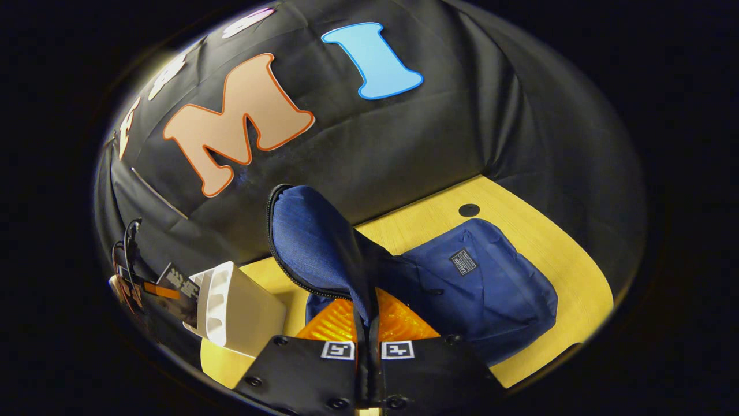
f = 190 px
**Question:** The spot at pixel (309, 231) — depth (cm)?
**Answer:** about 10.9 cm

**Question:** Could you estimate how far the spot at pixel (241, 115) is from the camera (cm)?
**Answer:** about 26.8 cm

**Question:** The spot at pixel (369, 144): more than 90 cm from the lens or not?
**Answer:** no

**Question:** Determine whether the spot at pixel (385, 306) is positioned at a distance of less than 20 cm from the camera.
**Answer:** yes

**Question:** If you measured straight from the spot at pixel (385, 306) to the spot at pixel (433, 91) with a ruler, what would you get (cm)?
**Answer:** about 46.8 cm

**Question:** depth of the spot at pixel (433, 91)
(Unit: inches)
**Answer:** about 12.7 in

